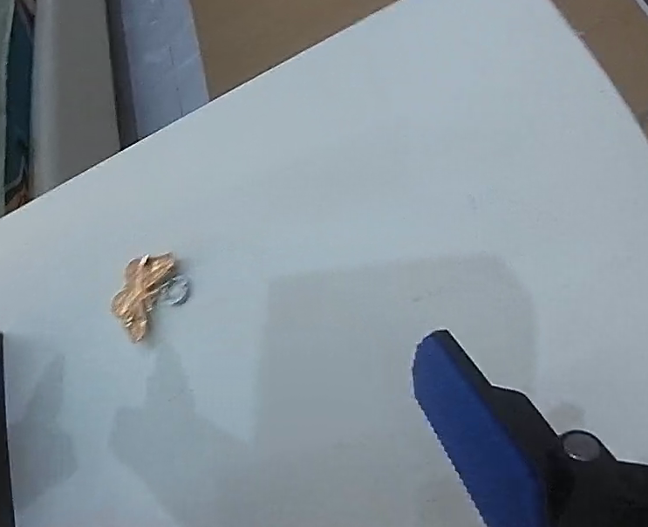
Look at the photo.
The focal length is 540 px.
Point column 168, row 311 vs point column 543, row 304: how much deeper into the scene is the first?
a) 1.6 cm
b) 2.8 cm
c) 5.1 cm
d) 9.3 cm
Answer:
c
Tell me how far into the scene point column 514, row 205 sits, measured from the camera.
a) 19.0 cm
b) 11.1 cm
Answer:
a
Work out how far point column 511, row 129 is from the camera's viewpoint.
a) 9.8 cm
b) 19.6 cm
c) 78.3 cm
d) 39.2 cm
Answer:
b
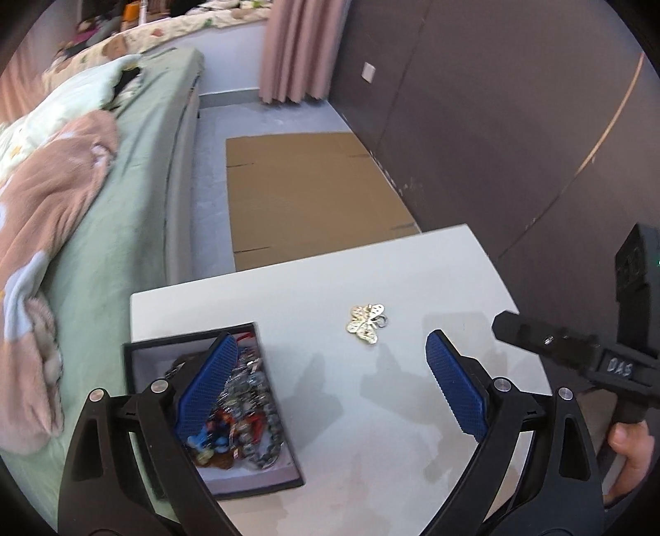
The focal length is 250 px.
Point column 443, row 189 vs point column 152, row 311: how much deeper into the scene is the first?
a) 120.4 cm
b) 85.5 cm
c) 60.8 cm
Answer:
c
Tell me how far into the scene point column 482, row 344 sits, measured from the camera.
a) 63.8 cm
b) 39.8 cm
c) 24.9 cm
Answer:
c
Work out how far point column 164, row 164 is from the camera's viewpoint.
a) 87.3 cm
b) 42.5 cm
c) 179.3 cm
d) 20.7 cm
Answer:
b
